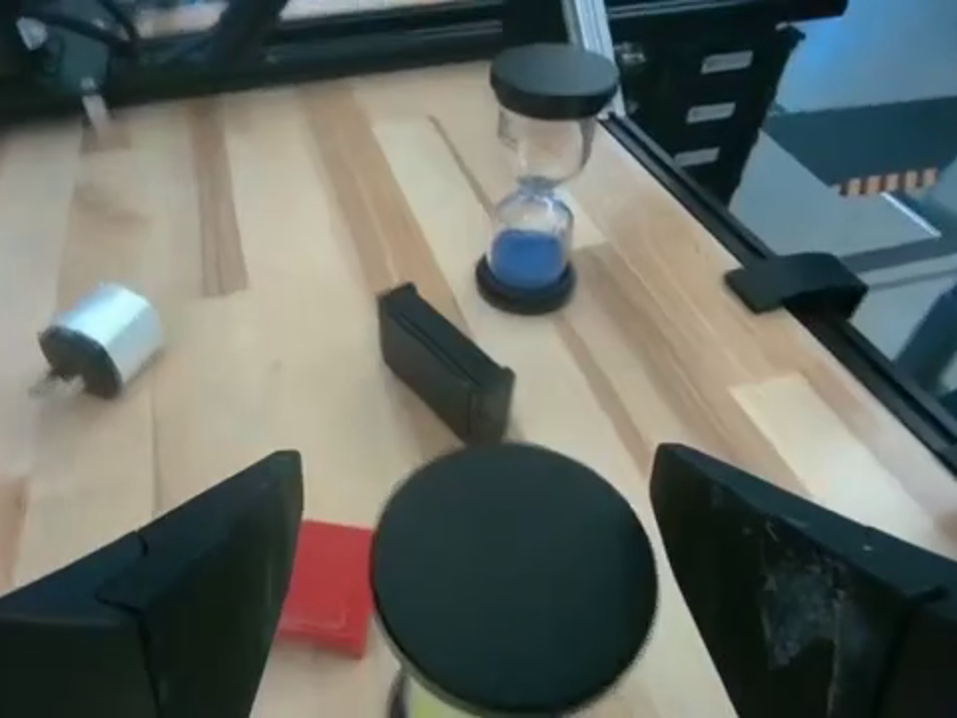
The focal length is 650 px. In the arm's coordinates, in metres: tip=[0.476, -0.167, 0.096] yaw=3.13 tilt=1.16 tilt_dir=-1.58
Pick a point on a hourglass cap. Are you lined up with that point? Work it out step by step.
Hourglass cap: pixel (513, 549)
Going straight down, the gripper lands at: (486, 477)
Gap right in the image: about 0.003 m
Gap up in the image: about -0.014 m
Image right, in the arm's axes = (cos(yaw), sin(yaw)) = (cos(3.13), sin(3.13)) = (-1.000, 0.012)
Image up, in the arm's axes = (-sin(yaw), cos(yaw)) = (-0.012, -1.000)
Move = gap right * image right + gap up * image up = 0.003 * (-1.000, 0.012) + (-0.014) * (-0.012, -1.000) = (-0.003, 0.014) m
Goal = tip + move = (0.476, -0.167) + (-0.003, 0.014) = (0.473, -0.153) m
Distance to move = sqrt((-0.003)^2 + 0.014^2) = 0.014 m
Lined up (within 0.02 m)? 0.014 < 0.02, so yes
